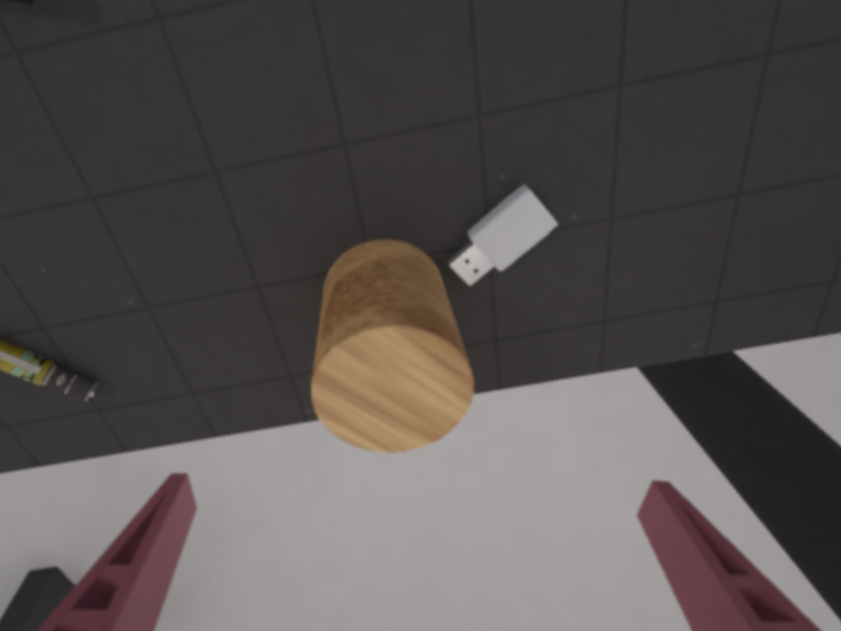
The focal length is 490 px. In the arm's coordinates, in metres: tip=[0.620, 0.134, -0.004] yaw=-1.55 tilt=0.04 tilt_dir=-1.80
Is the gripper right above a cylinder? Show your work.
Cylinder: pixel (389, 351)
Where the gripper would land: (405, 398)
Offset right in the picture ≈ -0.005 m
Offset up in the picture ≈ 0.016 m
Picture right, in the arm's axes = (cos(yaw), sin(yaw)) = (cos(-1.55), sin(-1.55)) = (0.021, -1.000)
Picture up, in the arm's axes = (-sin(yaw), cos(yaw)) = (1.000, 0.021)
Move = offset right · picture right + offset up · picture up = -0.005 · (0.021, -1.000) + 0.016 · (1.000, 0.021) = (0.016, 0.005) m
Target = tip + move = (0.620, 0.134) + (0.016, 0.005) = (0.636, 0.139) m
Length of the move = √(0.016² + 0.005²) = 0.017 m
Lined up (within 0.02 m)? 0.017 < 0.02, so yes
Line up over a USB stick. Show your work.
USB stick: pixel (502, 236)
Where the gripper would land: (405, 398)
Offset right in the picture ≈ 0.037 m
Offset up in the picture ≈ 0.028 m
Picture right, in the arm's axes = (cos(yaw), sin(yaw)) = (cos(-1.55), sin(-1.55)) = (0.021, -1.000)
Picture up, in the arm's axes = (-sin(yaw), cos(yaw)) = (1.000, 0.021)
Move = offset right · picture right + offset up · picture up = 0.037 · (0.021, -1.000) + 0.028 · (1.000, 0.021) = (0.029, -0.036) m
Target = tip + move = (0.620, 0.134) + (0.029, -0.036) = (0.649, 0.098) m
Length of the move = √(0.029² + (-0.036)²) = 0.046 m
Already lined up (within 0.02 m)? 0.046 ≥ 0.02, so no
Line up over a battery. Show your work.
Battery: pixel (33, 368)
Where the gripper would land: (405, 398)
Offset right in the picture ≈ -0.143 m
Offset up in the picture ≈ -0.027 m (as if seen from straight overhead; perspective puts the point's pixel above the landing spot)
Picture right, in the arm's axes = (cos(yaw), sin(yaw)) = (cos(-1.55), sin(-1.55)) = (0.021, -1.000)
Picture up, in the arm's axes = (-sin(yaw), cos(yaw)) = (1.000, 0.021)
Move = offset right · picture right + offset up · picture up = -0.143 · (0.021, -1.000) + (-0.027) · (1.000, 0.021) = (-0.030, 0.142) m
Target = tip + move = (0.620, 0.134) + (-0.030, 0.142) = (0.590, 0.276) m
Length of the move = √((-0.030)² + 0.142²) = 0.145 m
Already lined up (within 0.02 m)? 0.145 ≥ 0.02, so no
